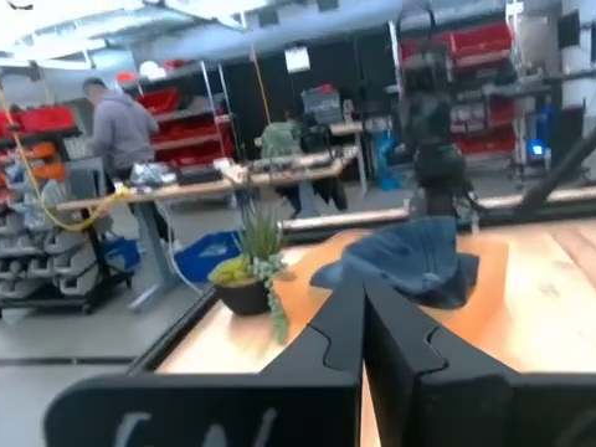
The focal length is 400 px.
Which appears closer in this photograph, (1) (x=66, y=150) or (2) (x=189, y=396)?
(2) (x=189, y=396)

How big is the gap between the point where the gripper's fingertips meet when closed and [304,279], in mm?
417

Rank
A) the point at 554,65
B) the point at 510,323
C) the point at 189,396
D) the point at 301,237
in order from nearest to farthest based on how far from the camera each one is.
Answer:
the point at 189,396 < the point at 510,323 < the point at 301,237 < the point at 554,65

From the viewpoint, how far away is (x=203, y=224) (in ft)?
13.572

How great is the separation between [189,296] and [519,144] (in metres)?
3.086

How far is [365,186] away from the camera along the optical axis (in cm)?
411.2

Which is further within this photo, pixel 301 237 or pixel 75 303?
pixel 75 303

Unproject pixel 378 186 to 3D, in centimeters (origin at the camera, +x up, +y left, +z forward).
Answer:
(37.6, -82.6, 408.7)

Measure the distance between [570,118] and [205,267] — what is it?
328.4cm

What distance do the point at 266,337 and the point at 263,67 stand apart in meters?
4.869

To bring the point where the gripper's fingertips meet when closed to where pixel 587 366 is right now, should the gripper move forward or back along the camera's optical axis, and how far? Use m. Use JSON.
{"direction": "forward", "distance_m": 0.237}

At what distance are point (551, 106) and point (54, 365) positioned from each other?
13.611ft

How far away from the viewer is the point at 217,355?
495mm

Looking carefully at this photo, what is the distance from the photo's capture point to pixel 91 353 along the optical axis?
2418mm

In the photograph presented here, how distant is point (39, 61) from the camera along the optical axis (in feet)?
15.310

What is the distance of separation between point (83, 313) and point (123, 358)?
910 millimetres

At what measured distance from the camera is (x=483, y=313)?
17.93 inches

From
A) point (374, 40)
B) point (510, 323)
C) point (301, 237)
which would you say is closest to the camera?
point (510, 323)

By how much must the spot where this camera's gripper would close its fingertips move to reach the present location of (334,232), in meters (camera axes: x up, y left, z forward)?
(0.001, -0.058, 0.711)

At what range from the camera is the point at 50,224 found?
2758mm

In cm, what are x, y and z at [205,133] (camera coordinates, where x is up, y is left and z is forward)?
(110.6, 112.6, 503.6)

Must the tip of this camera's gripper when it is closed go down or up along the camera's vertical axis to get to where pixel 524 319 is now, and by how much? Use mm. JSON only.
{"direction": "down", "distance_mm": 88}

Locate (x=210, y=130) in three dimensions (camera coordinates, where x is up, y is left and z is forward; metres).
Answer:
(1.133, 1.062, 5.018)

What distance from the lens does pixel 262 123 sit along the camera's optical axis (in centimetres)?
505.5

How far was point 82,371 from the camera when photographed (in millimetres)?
2242

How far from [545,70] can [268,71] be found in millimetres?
2999

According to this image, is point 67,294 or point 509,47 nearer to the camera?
point 67,294
